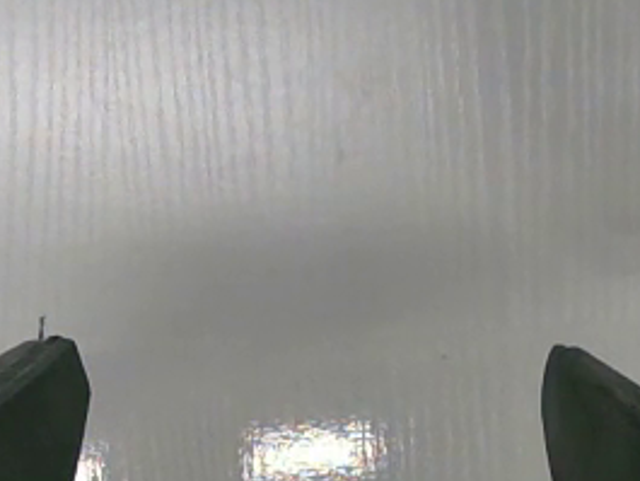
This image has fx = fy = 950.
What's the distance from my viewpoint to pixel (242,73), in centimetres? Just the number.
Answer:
25.3
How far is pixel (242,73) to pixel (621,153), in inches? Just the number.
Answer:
4.3
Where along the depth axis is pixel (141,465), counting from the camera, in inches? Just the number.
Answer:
10.1
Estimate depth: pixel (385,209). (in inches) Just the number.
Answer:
10.2
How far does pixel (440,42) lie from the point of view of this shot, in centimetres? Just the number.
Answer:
25.8
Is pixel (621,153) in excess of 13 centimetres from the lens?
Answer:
yes
